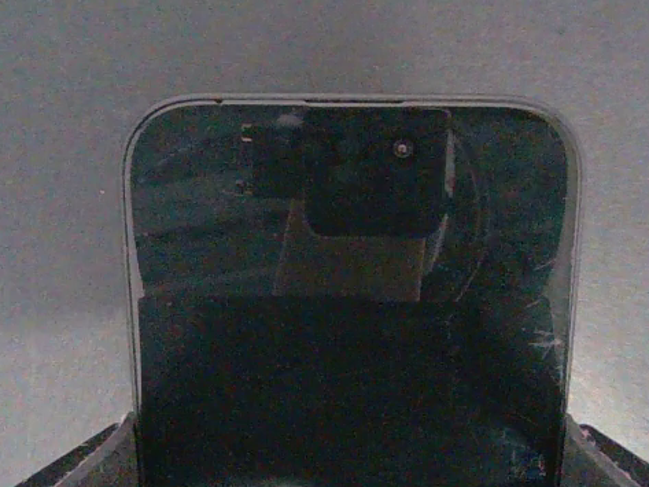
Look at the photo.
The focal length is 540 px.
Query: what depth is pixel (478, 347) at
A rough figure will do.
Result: About 8 centimeters
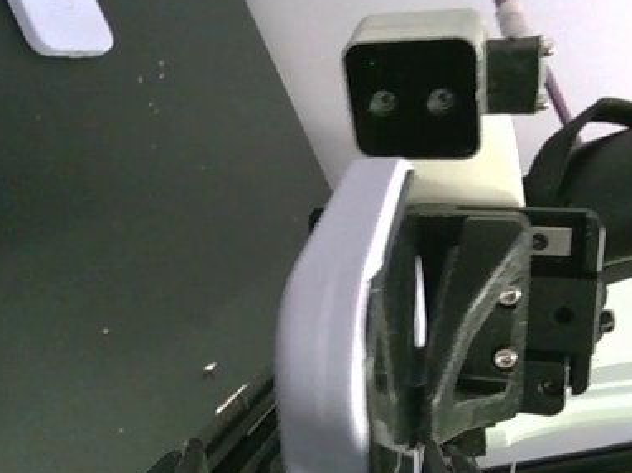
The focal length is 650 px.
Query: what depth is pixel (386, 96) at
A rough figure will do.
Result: About 20 centimeters
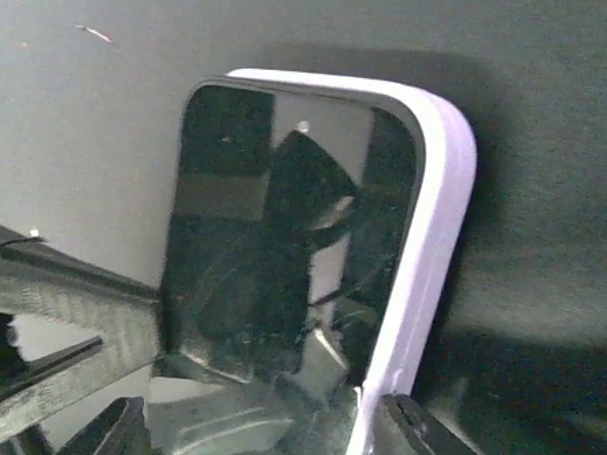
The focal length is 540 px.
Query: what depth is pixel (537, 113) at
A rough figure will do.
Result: About 9 centimeters
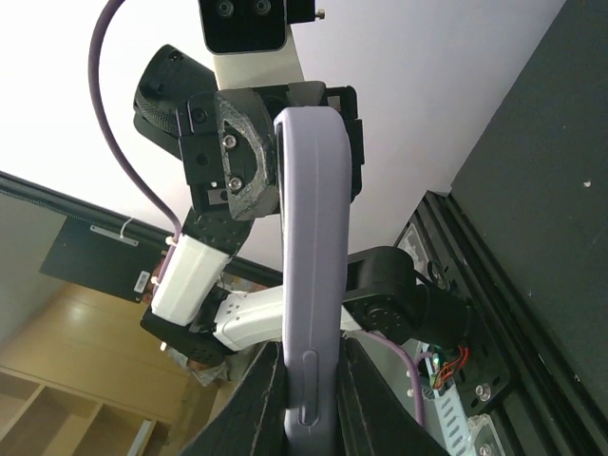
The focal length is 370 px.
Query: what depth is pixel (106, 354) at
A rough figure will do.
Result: About 351 centimeters
